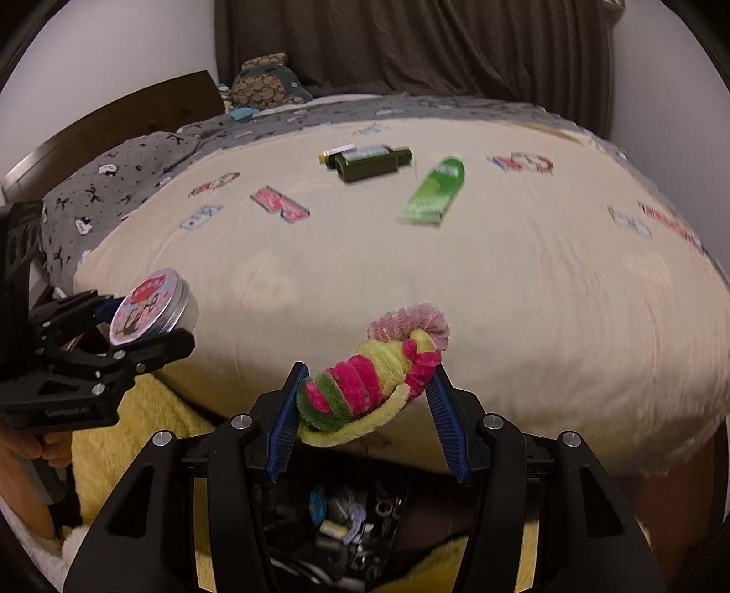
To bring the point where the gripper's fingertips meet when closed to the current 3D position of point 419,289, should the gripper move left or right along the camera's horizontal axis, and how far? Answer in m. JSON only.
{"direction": "right", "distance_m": 0.038}

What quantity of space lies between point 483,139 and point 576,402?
0.503 m

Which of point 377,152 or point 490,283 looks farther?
point 377,152

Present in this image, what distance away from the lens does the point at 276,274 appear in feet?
0.775

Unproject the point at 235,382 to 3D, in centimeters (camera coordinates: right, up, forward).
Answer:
(-12.6, -8.1, 24.7)

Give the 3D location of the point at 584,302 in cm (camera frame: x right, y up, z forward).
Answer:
(16.5, -0.2, 16.4)

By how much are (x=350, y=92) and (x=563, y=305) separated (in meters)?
1.768

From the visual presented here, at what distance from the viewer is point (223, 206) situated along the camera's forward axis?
370 mm

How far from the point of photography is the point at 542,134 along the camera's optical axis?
475 millimetres

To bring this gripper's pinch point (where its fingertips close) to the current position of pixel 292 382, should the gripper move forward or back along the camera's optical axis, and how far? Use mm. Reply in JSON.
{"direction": "back", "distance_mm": 32}

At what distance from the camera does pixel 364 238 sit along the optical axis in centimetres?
25.2

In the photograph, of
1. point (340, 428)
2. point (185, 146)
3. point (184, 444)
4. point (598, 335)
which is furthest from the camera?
point (185, 146)

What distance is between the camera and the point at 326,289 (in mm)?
216

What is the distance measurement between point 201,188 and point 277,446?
1.994 ft

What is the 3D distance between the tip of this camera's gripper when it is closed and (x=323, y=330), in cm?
8.0

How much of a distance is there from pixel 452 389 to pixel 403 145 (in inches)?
18.70

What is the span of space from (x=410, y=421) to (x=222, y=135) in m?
1.333

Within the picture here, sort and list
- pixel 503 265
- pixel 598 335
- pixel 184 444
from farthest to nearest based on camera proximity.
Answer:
pixel 503 265, pixel 598 335, pixel 184 444

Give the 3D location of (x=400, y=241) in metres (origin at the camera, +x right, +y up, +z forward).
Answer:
(0.031, 0.051, 0.241)

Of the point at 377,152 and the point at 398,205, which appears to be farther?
the point at 377,152

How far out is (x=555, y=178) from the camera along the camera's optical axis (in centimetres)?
31.6

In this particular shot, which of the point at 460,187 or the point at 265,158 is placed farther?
the point at 265,158

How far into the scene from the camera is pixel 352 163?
1.099 ft

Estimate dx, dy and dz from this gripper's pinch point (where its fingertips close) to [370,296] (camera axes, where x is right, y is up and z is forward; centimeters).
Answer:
(0.3, 3.9, 7.5)

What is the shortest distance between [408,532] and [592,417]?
1.438 ft

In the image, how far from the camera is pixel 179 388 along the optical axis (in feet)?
1.067

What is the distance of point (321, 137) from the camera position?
0.577m
